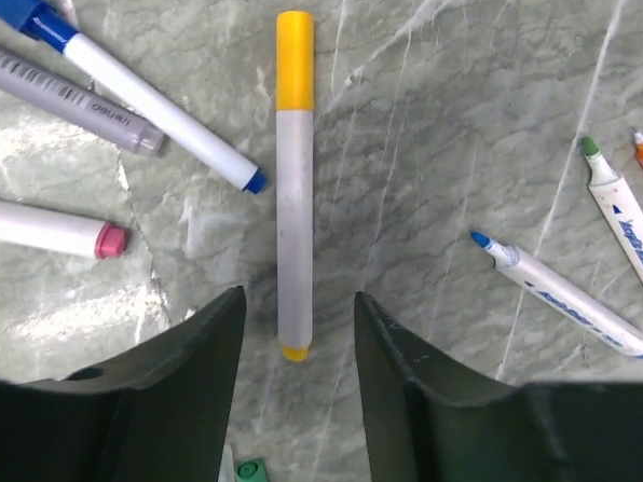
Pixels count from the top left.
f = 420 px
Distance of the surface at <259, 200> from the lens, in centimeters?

Looks like 15.5 centimeters.

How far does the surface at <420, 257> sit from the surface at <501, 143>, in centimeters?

Around 5.5 centimeters, point to point.

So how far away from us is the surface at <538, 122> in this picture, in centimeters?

16.8 centimeters or so.

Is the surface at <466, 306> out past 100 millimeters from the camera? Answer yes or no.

yes

